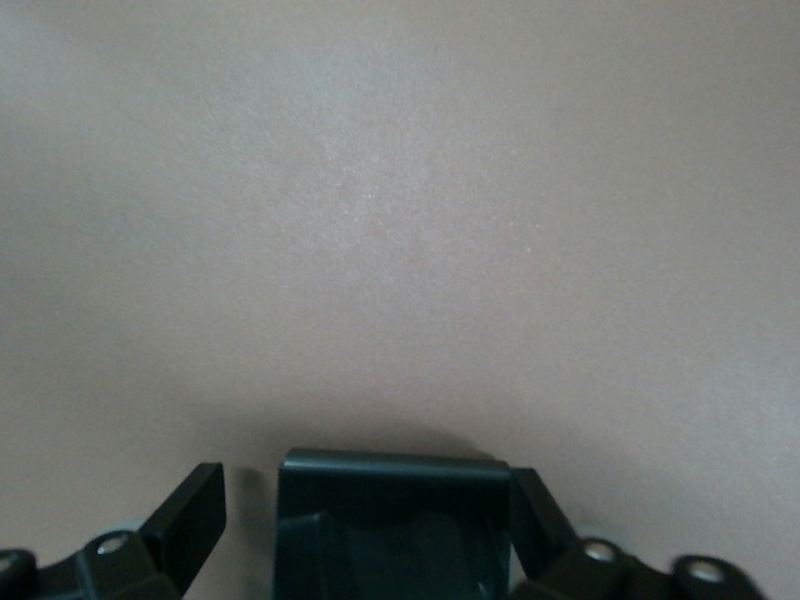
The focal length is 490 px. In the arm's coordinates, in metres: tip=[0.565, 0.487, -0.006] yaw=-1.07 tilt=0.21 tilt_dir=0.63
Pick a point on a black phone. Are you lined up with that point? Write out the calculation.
Black phone: at (394, 519)
Where the gripper would land: (371, 478)
Offset right in the image ≈ 0.008 m
Offset up in the image ≈ -0.007 m
Image right, in the arm's axes = (cos(yaw), sin(yaw)) = (cos(-1.07), sin(-1.07)) = (0.480, -0.877)
Image up, in the arm's axes = (-sin(yaw), cos(yaw)) = (0.877, 0.480)
Move = offset right · image right + offset up · image up = 0.008 · (0.480, -0.877) + (-0.007) · (0.877, 0.480) = (-0.002, -0.010) m
Goal = tip + move = (0.565, 0.487) + (-0.002, -0.010) = (0.563, 0.477) m
Length of the move = √((-0.002)² + (-0.010)²) = 0.010 m
Lined up (within 0.02 m)? 0.010 < 0.02, so yes
